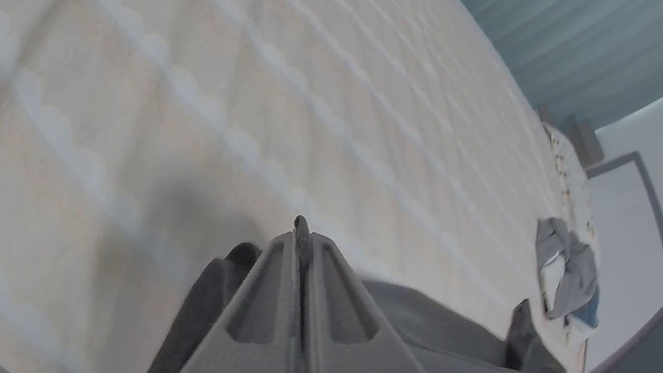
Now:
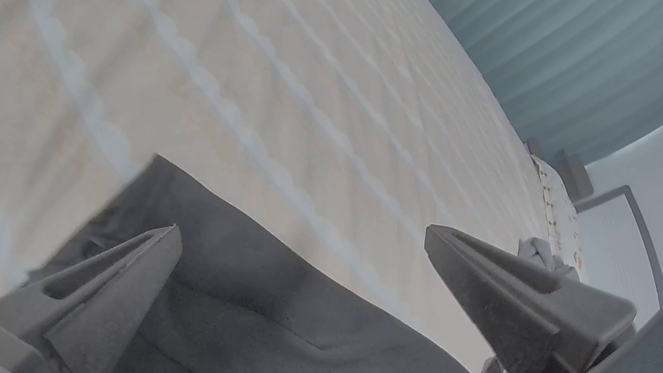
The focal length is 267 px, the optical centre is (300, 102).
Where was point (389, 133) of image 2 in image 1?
[423, 146]
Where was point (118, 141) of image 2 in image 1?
[167, 245]
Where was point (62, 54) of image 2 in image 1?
[73, 154]
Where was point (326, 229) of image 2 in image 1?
[377, 269]
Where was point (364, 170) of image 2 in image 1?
[405, 197]
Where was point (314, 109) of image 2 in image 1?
[354, 143]
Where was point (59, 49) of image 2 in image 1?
[68, 149]
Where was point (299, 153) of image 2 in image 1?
[346, 199]
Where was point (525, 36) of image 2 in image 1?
[535, 1]
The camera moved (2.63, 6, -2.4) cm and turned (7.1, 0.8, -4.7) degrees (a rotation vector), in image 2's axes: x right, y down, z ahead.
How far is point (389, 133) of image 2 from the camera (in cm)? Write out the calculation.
Match in image 1: (423, 146)
Lens distortion: too large to triangulate
Depth ≈ 30.2 cm
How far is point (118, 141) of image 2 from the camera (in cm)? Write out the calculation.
Match in image 1: (167, 245)
Lens distortion: too large to triangulate
Depth ≈ 13.3 cm
